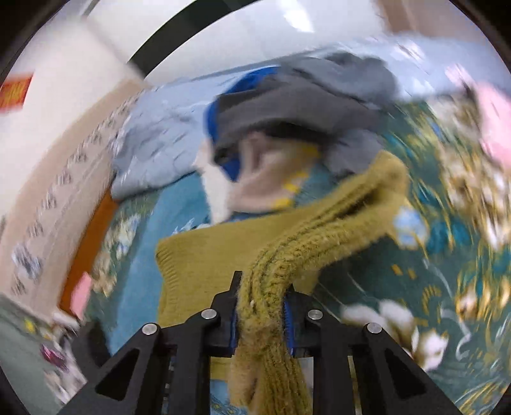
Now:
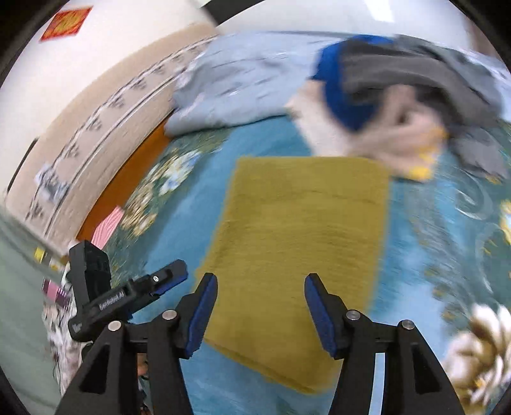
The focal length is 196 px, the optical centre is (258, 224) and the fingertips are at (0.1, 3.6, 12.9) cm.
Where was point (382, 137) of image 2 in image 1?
[245, 186]
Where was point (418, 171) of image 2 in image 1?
[280, 203]
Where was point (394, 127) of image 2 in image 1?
[252, 175]
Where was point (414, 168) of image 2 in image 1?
[276, 202]
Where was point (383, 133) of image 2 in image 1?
[245, 183]
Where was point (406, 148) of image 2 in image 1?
[267, 186]
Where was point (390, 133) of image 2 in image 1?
[250, 181]
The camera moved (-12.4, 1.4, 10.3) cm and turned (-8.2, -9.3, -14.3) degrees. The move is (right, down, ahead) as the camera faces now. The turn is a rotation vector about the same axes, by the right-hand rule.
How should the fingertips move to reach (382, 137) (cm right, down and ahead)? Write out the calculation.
In image 1: (245, 186)
Lens distortion: too large to triangulate
Depth by eye ≈ 21.2 cm
Right of the camera ≈ 17.3 cm
Down from the camera ≈ -12.2 cm
From the fingertips = (right, down, depth) - fingertips = (17.3, -12.2, 21.2) - (0.1, 3.6, 12.9) = (17.2, -15.8, 8.3) cm
Would closing now pinch that exact spot? no
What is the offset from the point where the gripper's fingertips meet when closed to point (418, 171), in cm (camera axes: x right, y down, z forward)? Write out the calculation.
In image 1: (280, 203)
Lens distortion: too large to triangulate
Depth by eye ≈ 20.2 cm
Right of the camera ≈ 22.9 cm
Down from the camera ≈ -7.6 cm
From the fingertips = (right, down, depth) - fingertips = (22.9, -7.6, 20.2) - (0.1, 3.6, 12.9) = (22.8, -11.2, 7.3) cm
Would closing now pinch that exact spot? no
